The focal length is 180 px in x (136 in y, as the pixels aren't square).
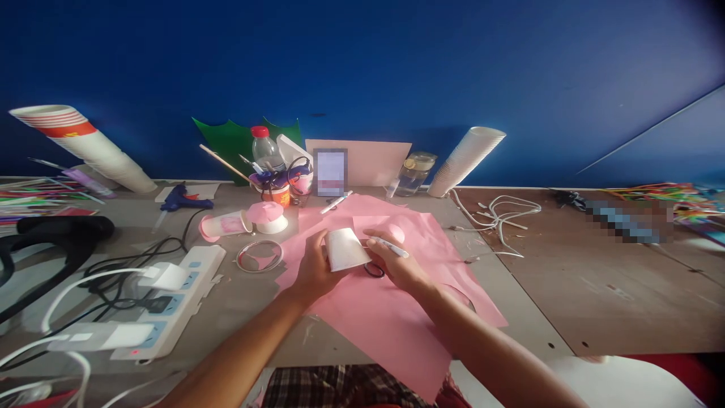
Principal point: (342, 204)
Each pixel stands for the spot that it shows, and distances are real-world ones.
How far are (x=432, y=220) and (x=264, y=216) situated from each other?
0.40 meters

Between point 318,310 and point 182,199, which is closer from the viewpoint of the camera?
point 318,310

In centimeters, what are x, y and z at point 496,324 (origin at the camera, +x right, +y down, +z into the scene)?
(25.0, 25.9, 29.3)

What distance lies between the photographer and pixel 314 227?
1.394 feet

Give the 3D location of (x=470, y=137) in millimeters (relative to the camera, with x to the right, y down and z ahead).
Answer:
(281, -195, 396)

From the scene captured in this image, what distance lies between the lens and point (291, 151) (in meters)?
0.43

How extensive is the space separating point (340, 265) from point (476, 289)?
0.27 metres

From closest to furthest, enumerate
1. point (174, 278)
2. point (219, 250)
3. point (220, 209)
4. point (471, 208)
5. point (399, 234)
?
1. point (174, 278)
2. point (219, 250)
3. point (399, 234)
4. point (220, 209)
5. point (471, 208)

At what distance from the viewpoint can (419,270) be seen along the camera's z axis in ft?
0.85

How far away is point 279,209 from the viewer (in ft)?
1.23

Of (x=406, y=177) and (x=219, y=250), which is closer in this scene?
(x=219, y=250)

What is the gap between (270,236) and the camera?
1.328ft

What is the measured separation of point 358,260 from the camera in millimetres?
262

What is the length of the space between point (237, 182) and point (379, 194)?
1.367 ft

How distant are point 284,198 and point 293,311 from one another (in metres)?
0.30

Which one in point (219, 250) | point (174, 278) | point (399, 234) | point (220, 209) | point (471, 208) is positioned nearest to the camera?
point (174, 278)

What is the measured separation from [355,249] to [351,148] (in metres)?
0.35

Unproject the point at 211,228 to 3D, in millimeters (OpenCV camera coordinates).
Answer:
(-262, 66, 362)

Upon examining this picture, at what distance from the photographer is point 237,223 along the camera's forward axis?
364mm

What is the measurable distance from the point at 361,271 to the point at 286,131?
42.1 cm

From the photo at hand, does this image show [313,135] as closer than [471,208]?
Yes

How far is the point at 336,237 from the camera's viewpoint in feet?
0.94

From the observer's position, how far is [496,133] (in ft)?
1.24
